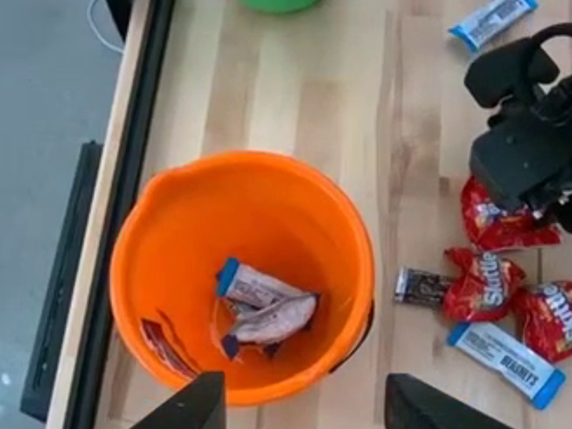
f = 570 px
The physical width of the orange bucket @ (x=248, y=206) comes out to 0.166 m.
The red candy packet @ (x=562, y=325) appears at a camera distance of 0.438 m.
The 3D distance between the red candy packet @ (x=562, y=325) and the orange bucket @ (x=248, y=206) comes to 0.261 m.
